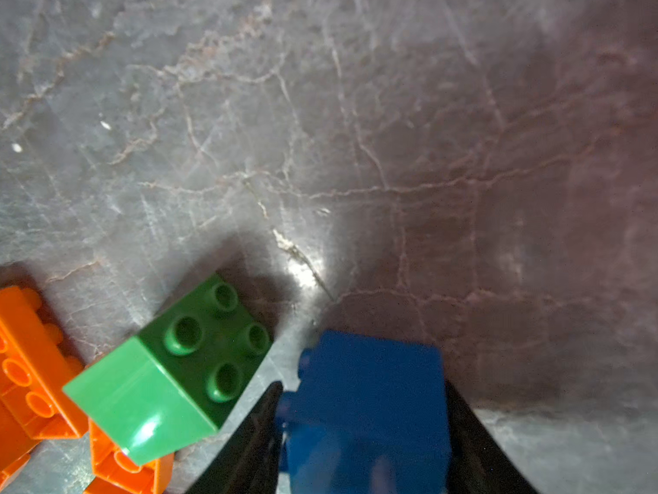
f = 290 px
Is the x-value of the green block near [180, 367] larger than that of the blue block near [368, 395] in the image?
1: yes 2: no
2: no
Would pulling the green block near [180, 367] to the left bring it closer to the centre of the photo?
1: yes 2: no
2: no
